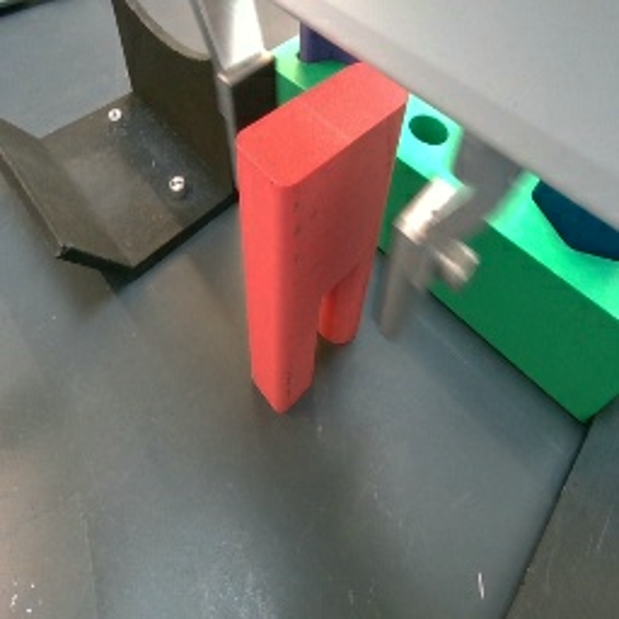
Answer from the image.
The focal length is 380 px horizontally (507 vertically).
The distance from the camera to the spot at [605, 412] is 17.3cm.
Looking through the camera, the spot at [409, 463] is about 17.1cm away.
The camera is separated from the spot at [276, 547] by 15.1cm.
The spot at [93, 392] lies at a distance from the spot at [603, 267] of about 23.6cm.
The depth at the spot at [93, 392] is 17.8cm.
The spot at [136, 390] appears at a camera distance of 18.0cm.
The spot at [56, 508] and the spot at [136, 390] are 4.7cm apart.
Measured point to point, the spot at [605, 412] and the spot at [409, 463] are 9.3cm apart.
